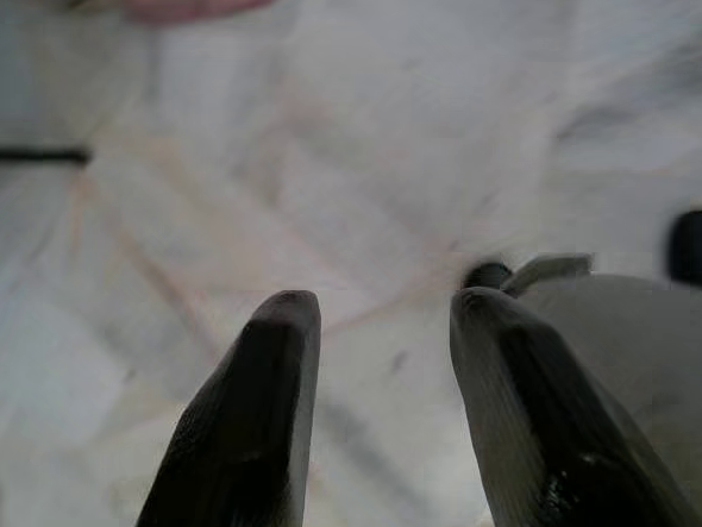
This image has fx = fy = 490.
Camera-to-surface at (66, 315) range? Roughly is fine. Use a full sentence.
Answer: From the viewpoint of this photo, the surface at (66, 315) is 80 centimetres away.
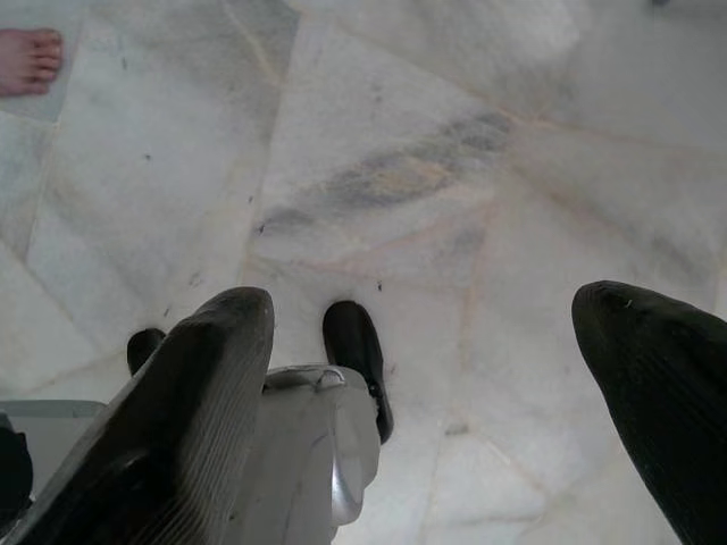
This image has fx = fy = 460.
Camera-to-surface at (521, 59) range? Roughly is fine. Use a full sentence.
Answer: From the viewpoint of this photo, the surface at (521, 59) is 64 centimetres away.
